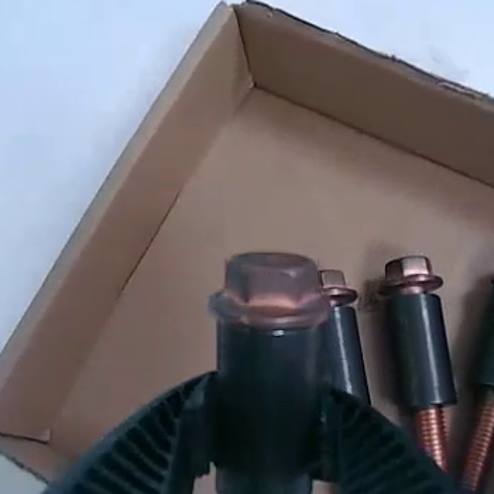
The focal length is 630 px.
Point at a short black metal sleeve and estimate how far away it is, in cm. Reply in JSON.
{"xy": [418, 335], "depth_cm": 21.3}
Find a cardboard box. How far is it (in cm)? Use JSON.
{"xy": [290, 137], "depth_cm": 25.0}
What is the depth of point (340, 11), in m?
0.264
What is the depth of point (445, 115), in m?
0.217
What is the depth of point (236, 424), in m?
0.120
